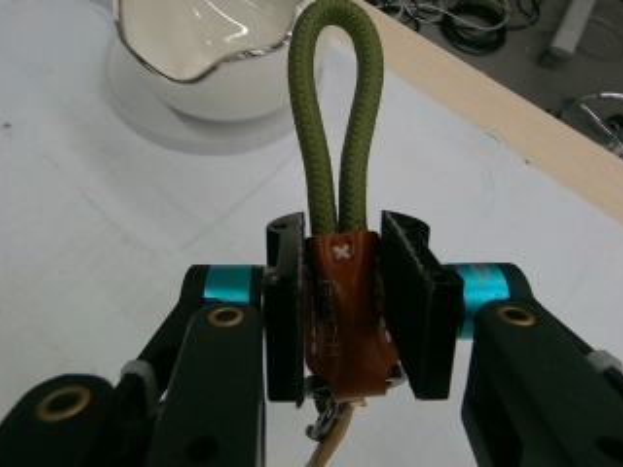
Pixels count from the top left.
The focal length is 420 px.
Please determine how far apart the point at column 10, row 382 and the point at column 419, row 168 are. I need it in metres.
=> around 0.29 m
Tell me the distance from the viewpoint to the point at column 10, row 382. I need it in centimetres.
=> around 22 cm
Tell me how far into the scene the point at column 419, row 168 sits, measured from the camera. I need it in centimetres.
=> around 31 cm
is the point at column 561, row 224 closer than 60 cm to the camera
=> yes
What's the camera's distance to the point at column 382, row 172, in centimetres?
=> around 30 cm
